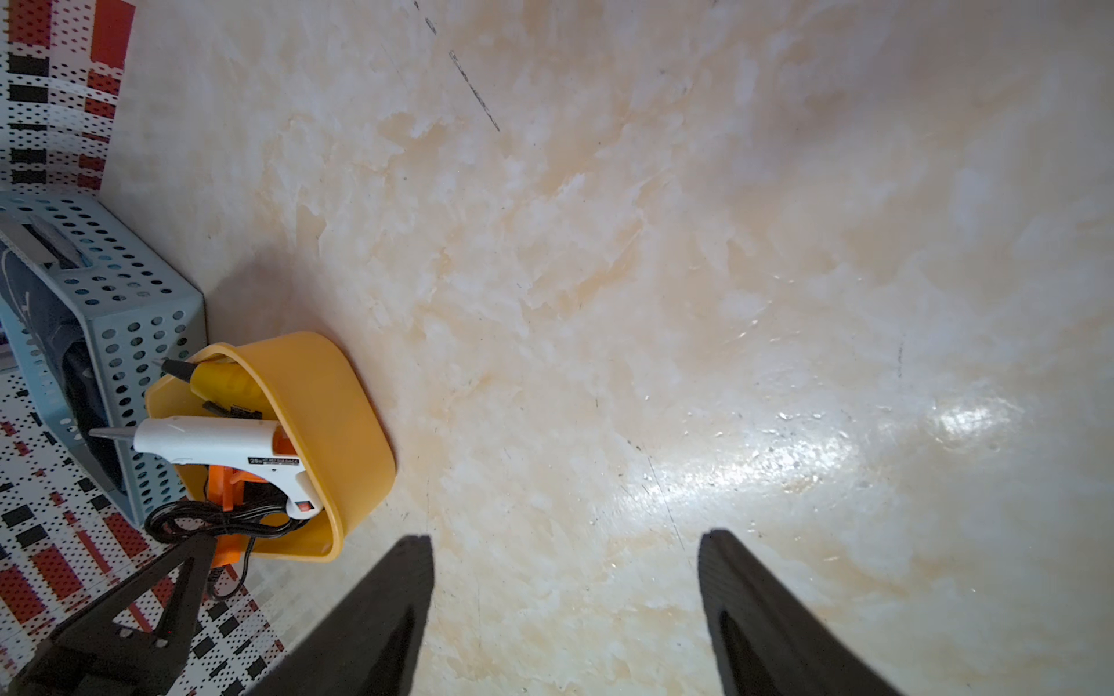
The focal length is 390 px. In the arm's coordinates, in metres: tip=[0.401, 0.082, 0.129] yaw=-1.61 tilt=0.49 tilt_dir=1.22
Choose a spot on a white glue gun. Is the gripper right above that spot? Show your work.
White glue gun: at (238, 443)
Going straight down, the gripper lands at: (669, 379)
Offset right in the picture ≈ -0.279 m
Offset up in the picture ≈ -0.072 m
Picture right, in the arm's axes = (cos(yaw), sin(yaw)) = (cos(-1.61), sin(-1.61)) = (-0.039, -0.999)
Picture up, in the arm's axes = (-sin(yaw), cos(yaw)) = (0.999, -0.039)
Move = offset right * picture right + offset up * picture up = -0.279 * (-0.039, -0.999) + (-0.072) * (0.999, -0.039) = (-0.061, 0.282) m
New position = tip + move = (0.401, 0.082) + (-0.061, 0.282) = (0.340, 0.364) m
Length of the move = sqrt((-0.061)^2 + 0.282^2) = 0.289 m
Lined up (within 0.02 m)? 0.289 >= 0.02, so no
